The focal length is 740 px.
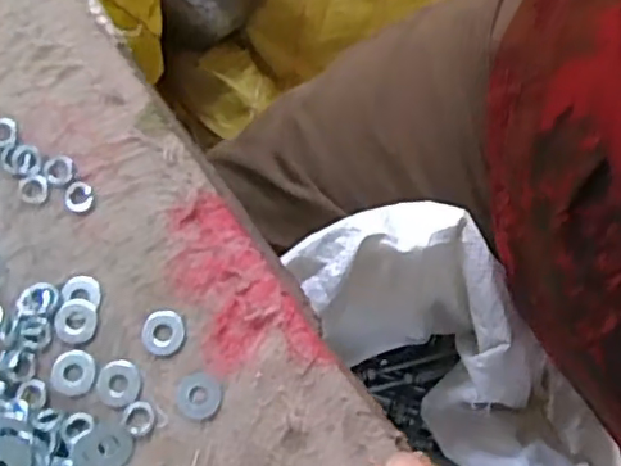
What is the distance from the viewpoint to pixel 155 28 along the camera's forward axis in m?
0.69

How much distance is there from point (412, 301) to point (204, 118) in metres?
0.43

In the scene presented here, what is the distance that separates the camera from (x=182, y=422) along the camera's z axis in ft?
0.99

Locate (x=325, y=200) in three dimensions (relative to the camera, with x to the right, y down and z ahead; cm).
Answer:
(1.0, -1.9, 47.1)

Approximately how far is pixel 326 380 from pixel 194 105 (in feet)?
1.85

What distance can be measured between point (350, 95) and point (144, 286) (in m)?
0.21

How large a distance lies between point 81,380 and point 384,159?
0.23 m

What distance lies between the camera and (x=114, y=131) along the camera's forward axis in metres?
0.34

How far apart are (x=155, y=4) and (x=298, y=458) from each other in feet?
1.62

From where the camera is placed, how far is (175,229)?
0.32 m

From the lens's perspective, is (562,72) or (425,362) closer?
(562,72)

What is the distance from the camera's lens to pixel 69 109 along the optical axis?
348mm

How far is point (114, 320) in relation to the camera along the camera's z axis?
0.32 m

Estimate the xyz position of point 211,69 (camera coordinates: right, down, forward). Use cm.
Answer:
(-10.2, -16.8, 81.1)

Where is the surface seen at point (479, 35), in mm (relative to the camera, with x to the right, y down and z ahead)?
(97, -111, 430)

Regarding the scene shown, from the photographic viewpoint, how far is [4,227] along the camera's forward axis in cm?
33.9

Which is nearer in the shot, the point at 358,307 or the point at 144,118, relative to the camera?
the point at 144,118

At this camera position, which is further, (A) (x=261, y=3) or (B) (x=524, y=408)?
(A) (x=261, y=3)

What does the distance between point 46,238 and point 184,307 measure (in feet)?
0.23

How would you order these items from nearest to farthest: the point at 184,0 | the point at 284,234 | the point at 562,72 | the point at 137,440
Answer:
the point at 137,440 → the point at 562,72 → the point at 284,234 → the point at 184,0

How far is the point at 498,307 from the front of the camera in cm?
40.4

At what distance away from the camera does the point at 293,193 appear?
0.48 metres

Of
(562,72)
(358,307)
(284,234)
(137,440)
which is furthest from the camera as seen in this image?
(284,234)
